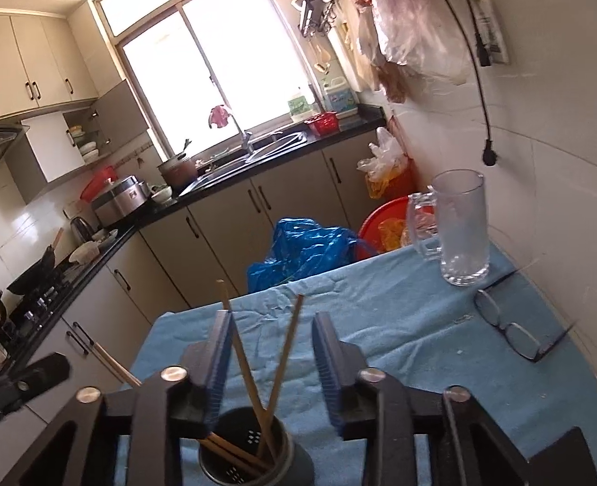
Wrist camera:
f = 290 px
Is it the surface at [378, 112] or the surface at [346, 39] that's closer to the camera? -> surface at [346, 39]
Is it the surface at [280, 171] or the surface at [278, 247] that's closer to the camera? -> surface at [278, 247]
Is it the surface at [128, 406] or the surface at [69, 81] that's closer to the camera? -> surface at [128, 406]
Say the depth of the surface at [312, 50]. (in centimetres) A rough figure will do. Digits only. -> 148
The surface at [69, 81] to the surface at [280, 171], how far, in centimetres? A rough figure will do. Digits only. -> 158
